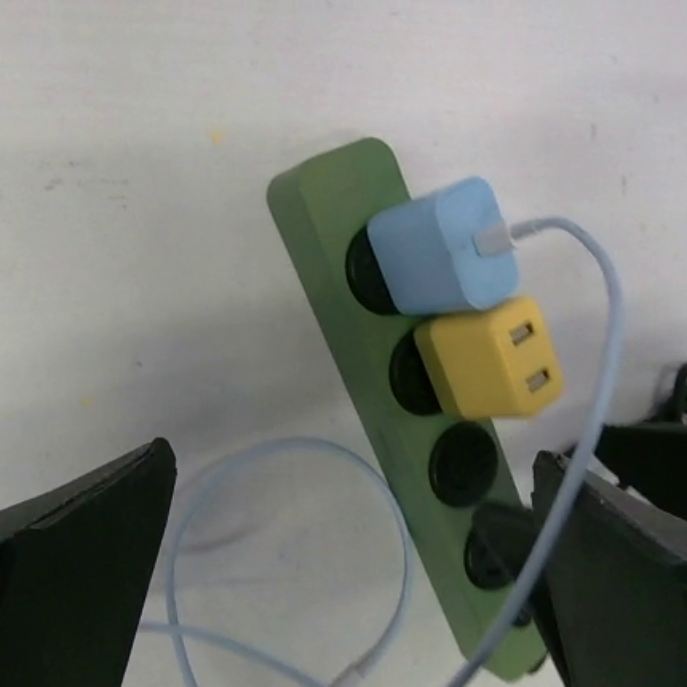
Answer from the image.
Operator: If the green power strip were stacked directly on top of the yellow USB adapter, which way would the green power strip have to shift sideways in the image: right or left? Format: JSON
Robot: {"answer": "right"}
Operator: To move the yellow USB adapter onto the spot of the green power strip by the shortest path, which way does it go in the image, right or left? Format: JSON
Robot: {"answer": "left"}
